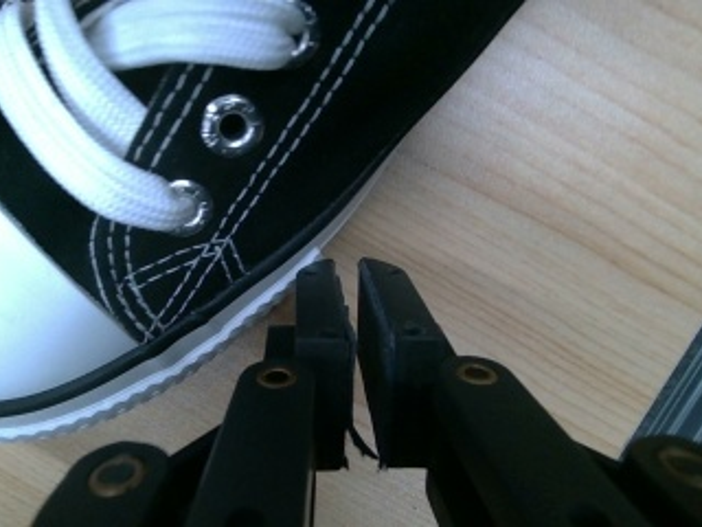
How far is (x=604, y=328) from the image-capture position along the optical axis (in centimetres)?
13.9

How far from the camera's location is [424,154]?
0.130 m

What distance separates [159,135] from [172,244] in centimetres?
2.0

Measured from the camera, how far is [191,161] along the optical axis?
0.079 m

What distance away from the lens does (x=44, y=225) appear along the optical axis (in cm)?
8.0

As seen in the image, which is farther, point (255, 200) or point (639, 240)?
point (639, 240)

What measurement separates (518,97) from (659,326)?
74 millimetres

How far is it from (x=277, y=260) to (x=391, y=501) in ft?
0.294

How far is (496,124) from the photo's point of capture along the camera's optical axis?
0.131 m

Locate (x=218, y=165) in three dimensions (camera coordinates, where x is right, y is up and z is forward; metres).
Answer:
(-0.023, 0.017, 0.081)

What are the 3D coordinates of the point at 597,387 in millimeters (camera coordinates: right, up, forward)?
(69, -35, 140)

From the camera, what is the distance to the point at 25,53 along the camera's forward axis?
0.233 feet

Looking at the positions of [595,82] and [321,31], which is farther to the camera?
[595,82]

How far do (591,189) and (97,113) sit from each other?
122mm

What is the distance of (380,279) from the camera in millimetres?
91

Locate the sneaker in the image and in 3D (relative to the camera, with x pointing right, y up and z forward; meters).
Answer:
(62,165), at (-0.046, 0.016, 0.072)

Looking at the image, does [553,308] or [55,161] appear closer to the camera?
[55,161]

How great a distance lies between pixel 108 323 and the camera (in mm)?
87
